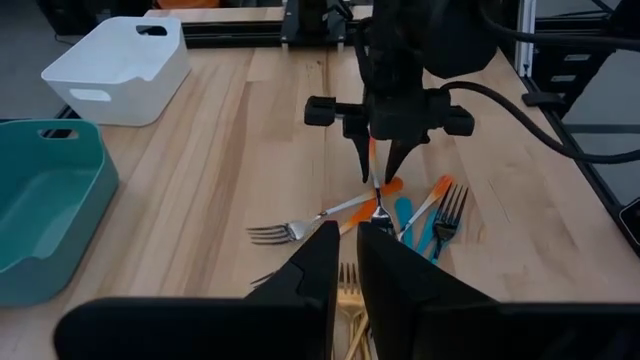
Which one is closer up, the surface at (476, 148) or the surface at (151, 275)? Answer: the surface at (151, 275)
When you look at this picture and think about how far things are from the camera, which would you say is nearer, the surface at (126, 168) or the surface at (338, 18)? Answer: the surface at (126, 168)
depth check: the surface at (298, 257) vs the surface at (520, 199), which is farther Answer: the surface at (520, 199)
Depth estimate for the surface at (214, 234), please. Answer: 36.7 cm
What distance is there between the surface at (298, 257) and the surface at (126, 168)? Answer: 44.3 cm
The surface at (476, 148) to the surface at (520, 199), how far? Answer: 9.3 cm
